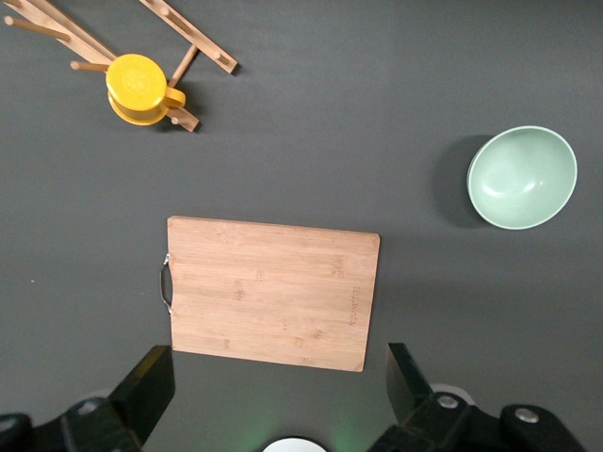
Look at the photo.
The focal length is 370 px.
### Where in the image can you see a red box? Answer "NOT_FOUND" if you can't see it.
NOT_FOUND

### Any cutting board in view? Answer yes or no.
Yes

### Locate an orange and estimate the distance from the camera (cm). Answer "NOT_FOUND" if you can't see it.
NOT_FOUND

